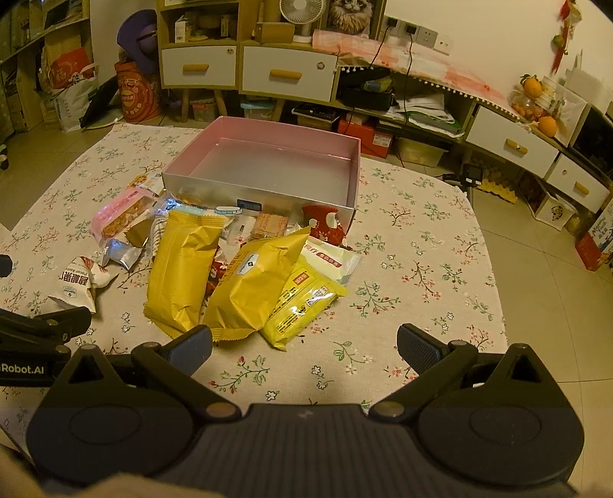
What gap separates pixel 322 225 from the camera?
0.301 m

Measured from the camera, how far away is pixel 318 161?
0.458 m

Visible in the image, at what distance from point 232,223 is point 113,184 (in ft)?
0.807

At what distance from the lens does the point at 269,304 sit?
231 millimetres

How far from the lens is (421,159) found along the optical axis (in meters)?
1.112

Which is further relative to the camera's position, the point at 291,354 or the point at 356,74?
the point at 356,74

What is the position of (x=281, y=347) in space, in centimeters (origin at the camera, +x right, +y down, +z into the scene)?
(-2.0, 7.7, 24.4)

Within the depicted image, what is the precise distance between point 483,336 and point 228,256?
313 millimetres

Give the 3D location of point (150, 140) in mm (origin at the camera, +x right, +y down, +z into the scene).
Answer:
(-304, -239, 468)

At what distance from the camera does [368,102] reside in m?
0.937

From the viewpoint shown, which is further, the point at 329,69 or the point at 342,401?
the point at 329,69

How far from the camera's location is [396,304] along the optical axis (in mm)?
298

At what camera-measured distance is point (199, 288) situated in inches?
9.28

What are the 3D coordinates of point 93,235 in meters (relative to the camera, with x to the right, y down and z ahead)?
(-0.289, -0.034, 0.311)

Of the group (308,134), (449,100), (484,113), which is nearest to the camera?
(308,134)

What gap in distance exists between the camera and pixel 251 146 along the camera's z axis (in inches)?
18.34

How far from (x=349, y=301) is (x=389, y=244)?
107 millimetres

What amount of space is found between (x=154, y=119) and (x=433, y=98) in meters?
1.304

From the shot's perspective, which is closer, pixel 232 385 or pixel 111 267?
pixel 232 385

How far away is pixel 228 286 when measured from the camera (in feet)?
0.682

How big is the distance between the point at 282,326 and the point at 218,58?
1124mm

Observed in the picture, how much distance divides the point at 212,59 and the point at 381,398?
1.227 meters

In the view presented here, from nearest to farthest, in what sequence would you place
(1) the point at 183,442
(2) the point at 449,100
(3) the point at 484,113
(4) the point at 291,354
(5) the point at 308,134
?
1. (1) the point at 183,442
2. (4) the point at 291,354
3. (5) the point at 308,134
4. (3) the point at 484,113
5. (2) the point at 449,100
